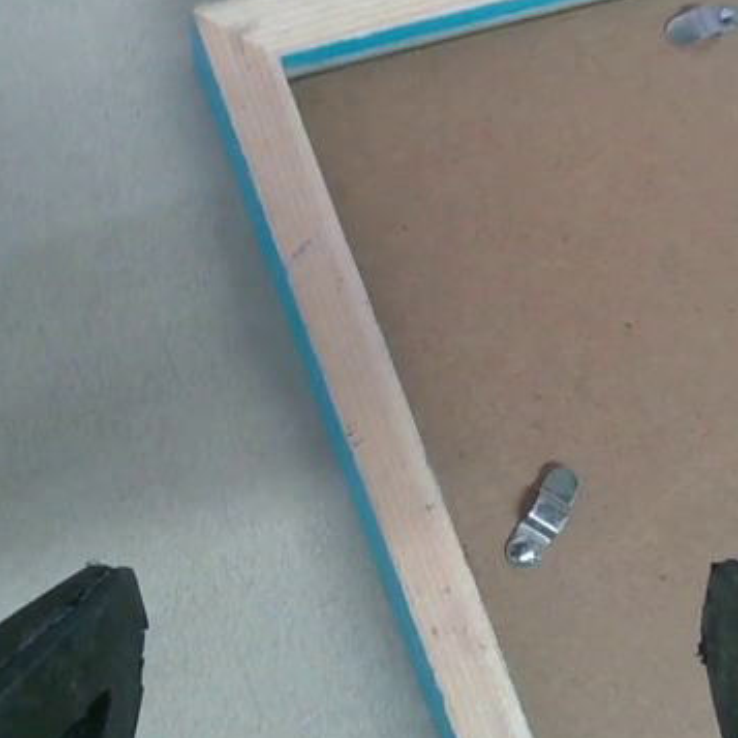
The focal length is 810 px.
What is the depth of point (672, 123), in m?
0.208
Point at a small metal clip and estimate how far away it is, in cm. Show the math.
Position in the image: (536, 532)
Opposite edges: (519, 567), (567, 468)
Size in the image = √((567 − 519)² + (567 − 468)²) = 110 px
True size ≈ 2.4 cm
Distance from the camera = focal length × true size ÷ size in the image = 810 × 2.4 ÷ 110 = 17.7 cm
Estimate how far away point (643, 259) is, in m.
0.200
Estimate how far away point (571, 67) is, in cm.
20.6
